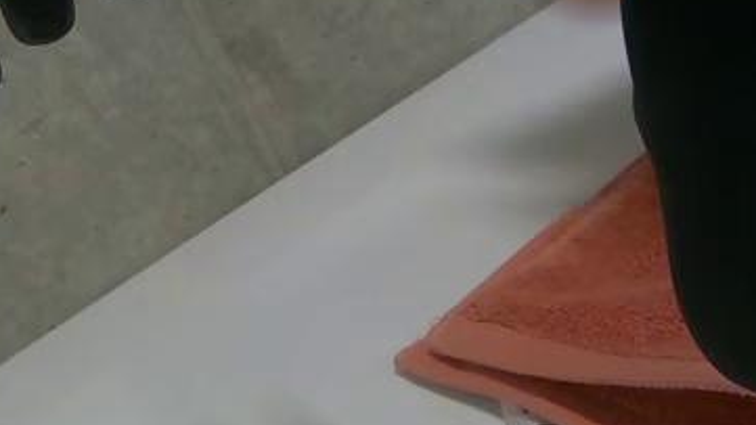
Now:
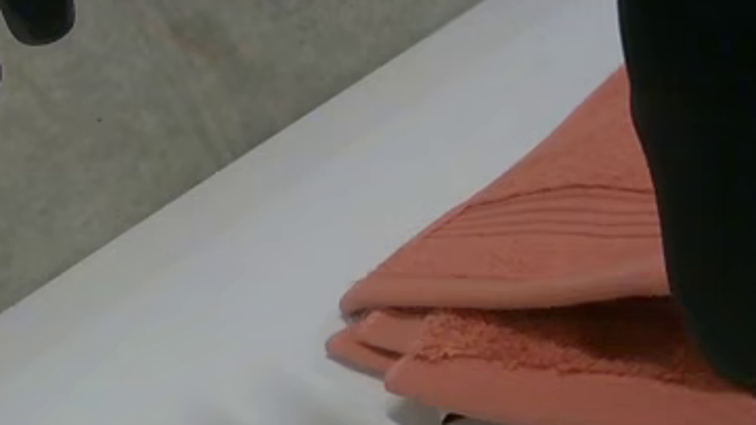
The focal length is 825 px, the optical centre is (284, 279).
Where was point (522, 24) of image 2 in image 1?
[577, 38]
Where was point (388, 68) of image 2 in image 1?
[439, 83]
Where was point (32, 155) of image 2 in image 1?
[87, 172]
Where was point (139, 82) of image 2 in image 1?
[192, 99]
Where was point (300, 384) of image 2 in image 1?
[369, 404]
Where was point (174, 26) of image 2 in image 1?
[227, 43]
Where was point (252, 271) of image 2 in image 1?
[311, 288]
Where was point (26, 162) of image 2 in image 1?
[81, 178]
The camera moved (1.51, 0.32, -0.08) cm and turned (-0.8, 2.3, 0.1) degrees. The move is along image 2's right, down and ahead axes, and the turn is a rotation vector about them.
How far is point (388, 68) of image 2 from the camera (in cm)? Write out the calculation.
Same point in image 1: (439, 83)
Lens distortion: small
Without the rotation = (439, 83) rotated by (0.8, -2.3, -0.1) degrees = (405, 72)
Parallax in x = 405 − 388 = 17 px
Pixels from centre = 405 − 284 = 121 px
Depth = (focal length × move right − pixels from centre × move ahead) / parallax = (825 × 1.51 − 121 × (-0.08)) / 17 = (1245.75 − (-9.68)) / 17 = 1255.43 / 17 = 73.8 cm
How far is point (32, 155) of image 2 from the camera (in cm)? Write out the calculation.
Same point in image 1: (87, 172)
Lens distortion: small
Without the rotation = (87, 172) rotated by (0.8, -2.3, -0.1) degrees = (51, 159)
Parallax in x = 51 − 32 = 19 px
Pixels from centre = 51 − 284 = -233 px
Depth = (focal length × move right − pixels from centre × move ahead) / parallax = (825 × 1.51 − (-233) × (-0.08)) / 19 = (1245.75 − 18.64) / 19 = 1227.11 / 19 = 64.6 cm
